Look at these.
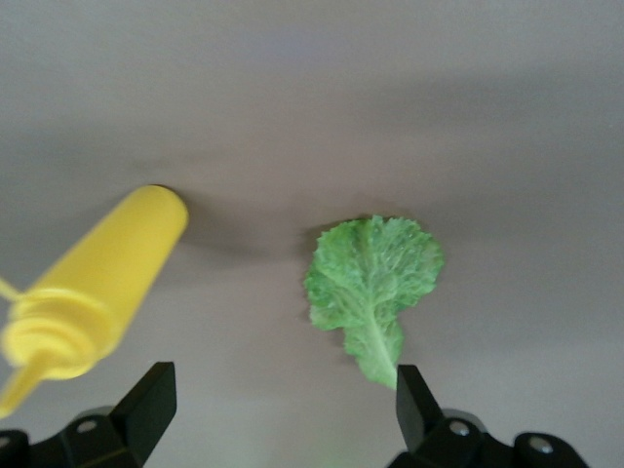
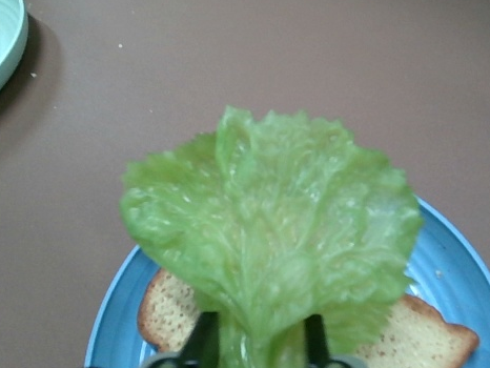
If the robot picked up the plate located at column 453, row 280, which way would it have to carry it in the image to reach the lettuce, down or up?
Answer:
up
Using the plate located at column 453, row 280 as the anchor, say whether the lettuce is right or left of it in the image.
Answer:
left
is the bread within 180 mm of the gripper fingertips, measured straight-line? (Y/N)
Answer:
Y
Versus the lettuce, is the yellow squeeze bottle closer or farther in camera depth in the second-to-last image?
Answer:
closer
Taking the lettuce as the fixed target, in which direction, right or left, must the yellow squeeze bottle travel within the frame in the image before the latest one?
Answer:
right
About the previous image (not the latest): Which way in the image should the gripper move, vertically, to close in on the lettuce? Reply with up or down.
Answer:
up
